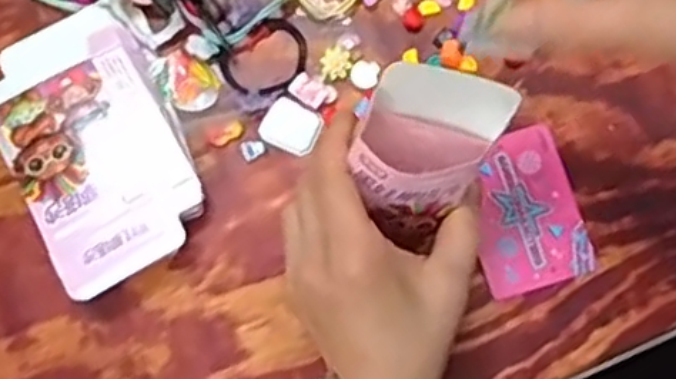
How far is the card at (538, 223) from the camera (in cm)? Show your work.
Edge pixels: (504, 134), (552, 286)
True span ≈ 9.0 cm
Span in pixels = √((552 − 504)² + (286 − 134)²) = 159 px
Focal length ≈ 840 px
Distance = focal length × true span / span in pixels = 840 × 9.0 / 159 = 47.5 cm
